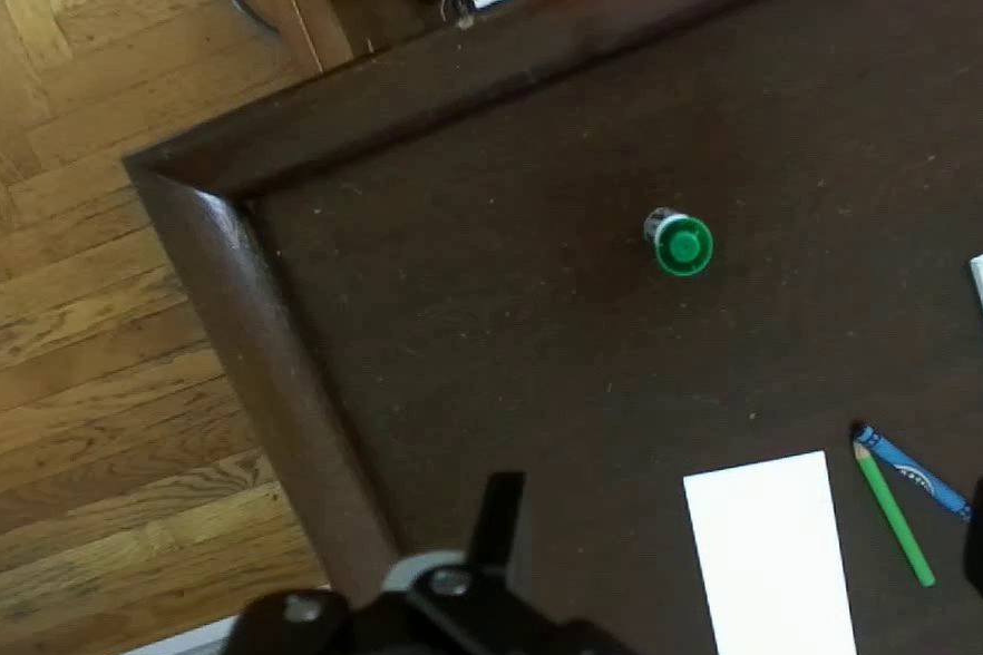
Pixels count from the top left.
Set the gripper width for the tiny green cap at x=687, y=241: how wide is it? -> About 0.018 metres
What's the distance from my viewpoint to the tiny green cap at x=687, y=241? -> About 0.261 metres
